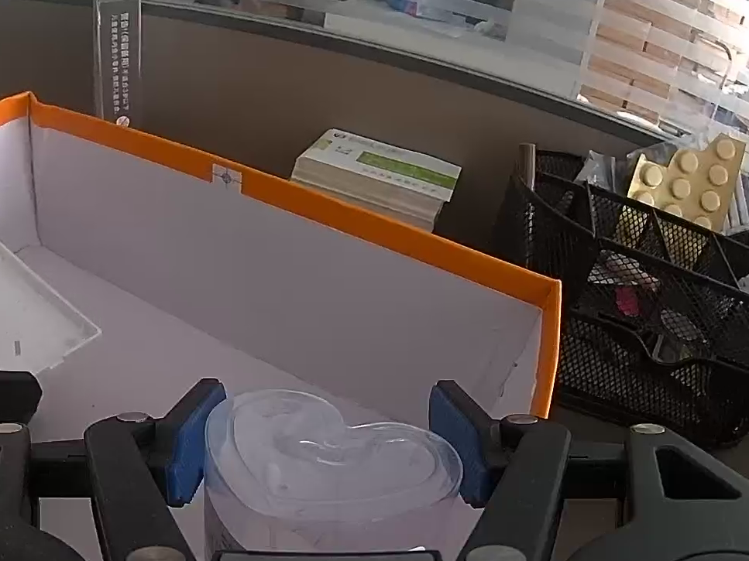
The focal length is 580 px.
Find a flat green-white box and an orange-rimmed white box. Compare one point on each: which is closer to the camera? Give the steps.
Flat green-white box: at (381, 176), depth ≈ 33.7 cm
Orange-rimmed white box: at (362, 222), depth ≈ 22.3 cm
Comparison: 22.3 < 33.7
Closer: orange-rimmed white box
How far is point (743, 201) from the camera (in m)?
0.292
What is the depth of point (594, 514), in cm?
22.7
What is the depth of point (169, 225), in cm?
26.9
